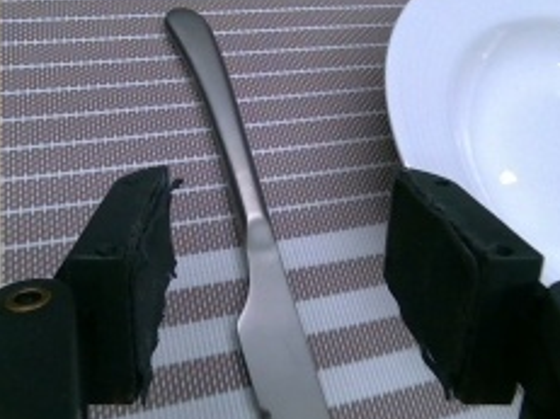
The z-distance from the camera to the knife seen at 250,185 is 191 mm.
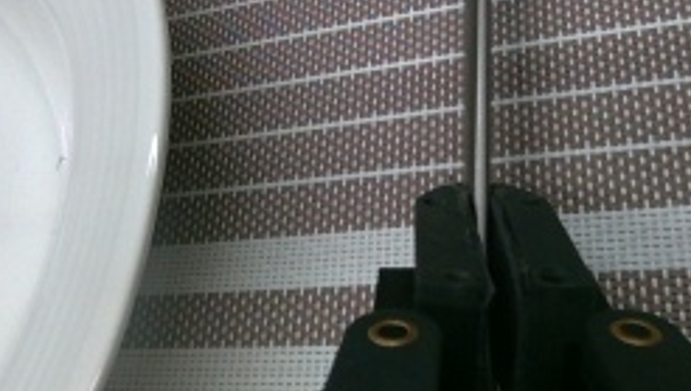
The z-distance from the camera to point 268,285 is 129 mm.
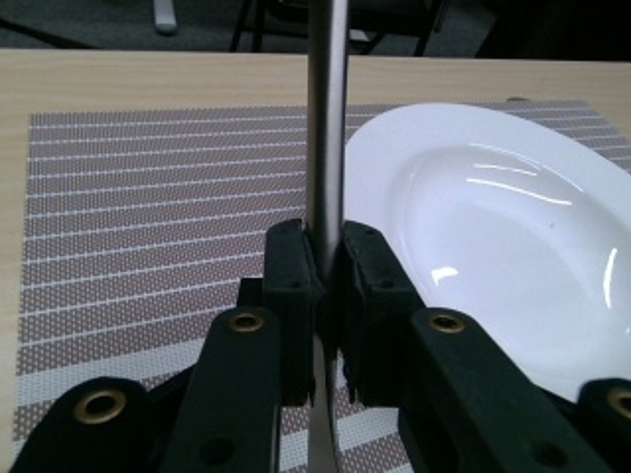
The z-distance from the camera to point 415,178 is 243 mm.
